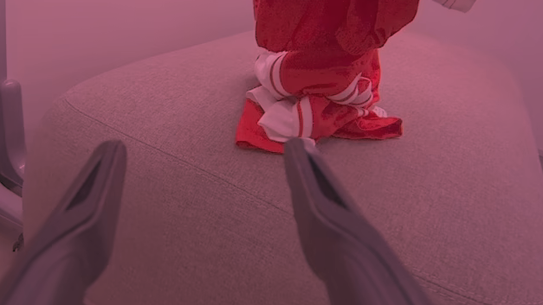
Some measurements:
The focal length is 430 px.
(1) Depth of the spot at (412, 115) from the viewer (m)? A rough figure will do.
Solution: About 0.53 metres.
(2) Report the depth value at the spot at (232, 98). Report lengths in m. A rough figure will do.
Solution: About 0.47 metres.
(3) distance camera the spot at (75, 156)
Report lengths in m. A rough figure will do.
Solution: About 0.42 metres.
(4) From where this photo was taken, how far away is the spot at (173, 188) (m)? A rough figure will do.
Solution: About 0.39 metres.
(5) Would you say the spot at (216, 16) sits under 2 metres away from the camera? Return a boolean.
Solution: True
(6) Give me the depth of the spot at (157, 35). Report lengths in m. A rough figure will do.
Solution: About 1.02 metres.
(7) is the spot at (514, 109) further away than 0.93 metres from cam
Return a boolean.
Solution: False
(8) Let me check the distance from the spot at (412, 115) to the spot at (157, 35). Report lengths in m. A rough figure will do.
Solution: About 0.71 metres.
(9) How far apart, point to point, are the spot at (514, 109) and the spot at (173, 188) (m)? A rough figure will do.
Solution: About 0.57 metres.
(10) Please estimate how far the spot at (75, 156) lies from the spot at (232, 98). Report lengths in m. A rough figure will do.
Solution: About 0.18 metres.
